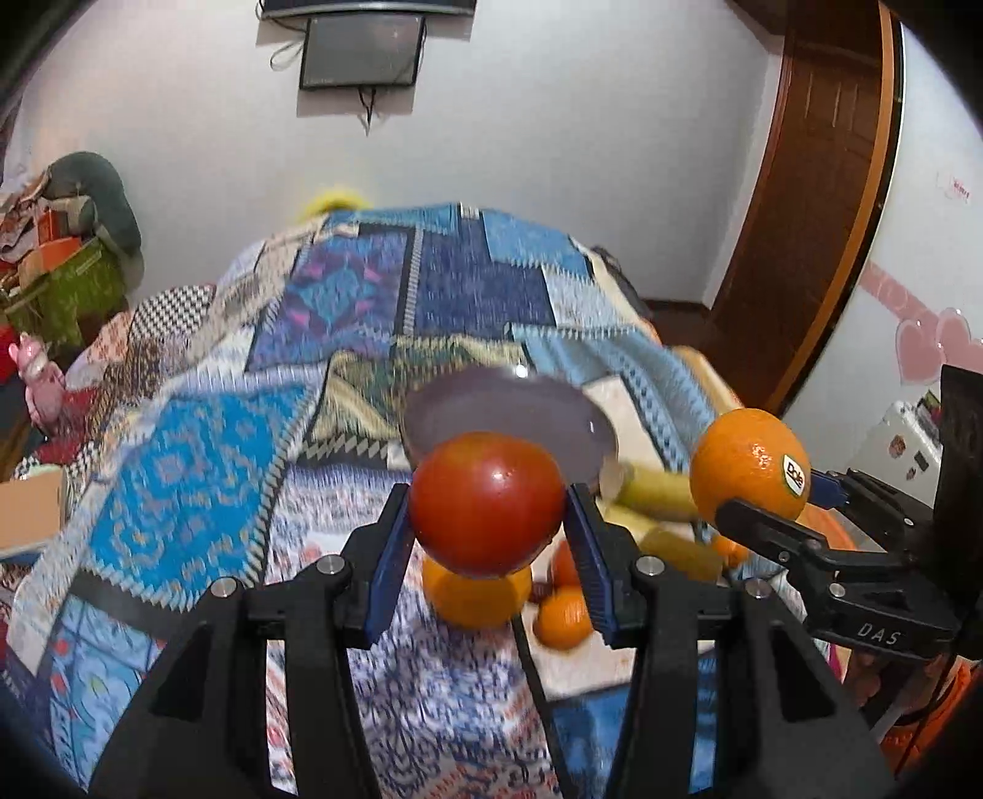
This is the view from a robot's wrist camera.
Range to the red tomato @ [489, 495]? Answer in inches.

3.8

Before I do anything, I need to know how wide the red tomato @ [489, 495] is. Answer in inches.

1.7

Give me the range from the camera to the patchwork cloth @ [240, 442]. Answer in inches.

11.5

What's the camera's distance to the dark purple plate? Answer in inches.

14.9

